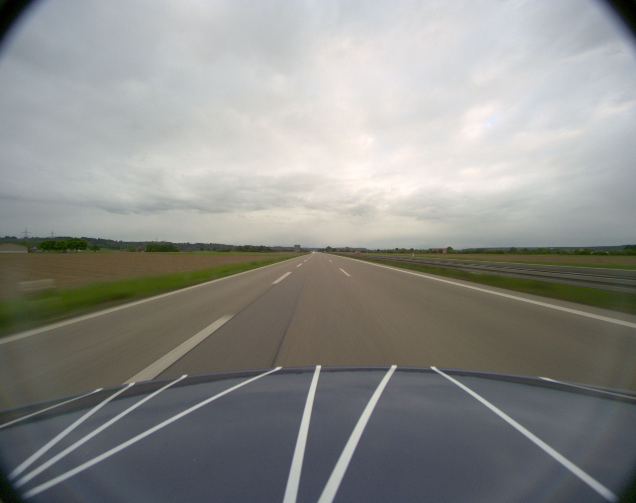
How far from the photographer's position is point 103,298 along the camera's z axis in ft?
23.5

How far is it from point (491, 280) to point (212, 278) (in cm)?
1492

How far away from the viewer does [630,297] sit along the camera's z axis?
509cm

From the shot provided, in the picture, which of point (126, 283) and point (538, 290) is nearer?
point (538, 290)

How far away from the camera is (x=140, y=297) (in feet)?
27.1

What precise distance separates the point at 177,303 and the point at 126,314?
146 centimetres

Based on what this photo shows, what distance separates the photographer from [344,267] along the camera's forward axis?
20.7m

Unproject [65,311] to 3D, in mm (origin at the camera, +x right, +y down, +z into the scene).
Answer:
(-7017, 1585, 6181)

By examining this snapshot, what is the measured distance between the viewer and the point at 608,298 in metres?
6.21

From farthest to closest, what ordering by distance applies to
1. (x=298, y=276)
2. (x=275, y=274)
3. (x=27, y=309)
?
(x=275, y=274) > (x=298, y=276) > (x=27, y=309)

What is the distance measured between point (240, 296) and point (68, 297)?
5.58 meters

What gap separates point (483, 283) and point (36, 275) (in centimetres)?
4287

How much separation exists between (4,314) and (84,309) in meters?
1.41

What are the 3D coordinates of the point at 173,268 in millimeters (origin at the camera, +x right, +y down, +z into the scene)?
(-23576, 2344, 36043)

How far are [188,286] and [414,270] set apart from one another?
14.3m

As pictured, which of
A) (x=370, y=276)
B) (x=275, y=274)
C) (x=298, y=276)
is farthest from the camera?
(x=275, y=274)

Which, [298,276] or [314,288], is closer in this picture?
[314,288]

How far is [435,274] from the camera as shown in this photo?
13080 mm

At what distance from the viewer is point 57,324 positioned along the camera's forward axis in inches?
221

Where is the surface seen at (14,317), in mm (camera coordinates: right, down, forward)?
(-6666, 1378, 4881)

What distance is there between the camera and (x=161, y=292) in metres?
9.34

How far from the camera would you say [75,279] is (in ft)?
71.4

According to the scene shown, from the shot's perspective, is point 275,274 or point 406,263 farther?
point 406,263
